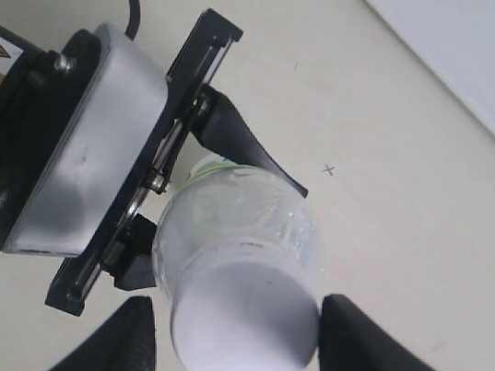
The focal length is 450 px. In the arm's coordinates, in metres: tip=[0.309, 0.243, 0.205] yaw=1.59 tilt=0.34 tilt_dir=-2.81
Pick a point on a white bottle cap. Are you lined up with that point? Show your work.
White bottle cap: at (246, 313)
Where the gripper would land: (239, 330)
Error right in the picture ≈ 0.002 m
Error up in the picture ≈ 0.006 m
Picture right, in the arm's axes = (cos(yaw), sin(yaw)) = (cos(1.59), sin(1.59)) = (-0.019, 1.000)
Picture up, in the arm's axes = (-sin(yaw), cos(yaw)) = (-1.000, -0.019)
Move = error right · picture right + error up · picture up = 0.002 · (-0.019, 1.000) + 0.006 · (-1.000, -0.019) = (-0.006, 0.002) m
New position = tip + move = (0.309, 0.243) + (-0.006, 0.002) = (0.303, 0.245) m
Distance to move = √((-0.006)² + 0.002²) = 0.006 m
Lined up (within 0.02 m)? 0.006 < 0.02, so yes
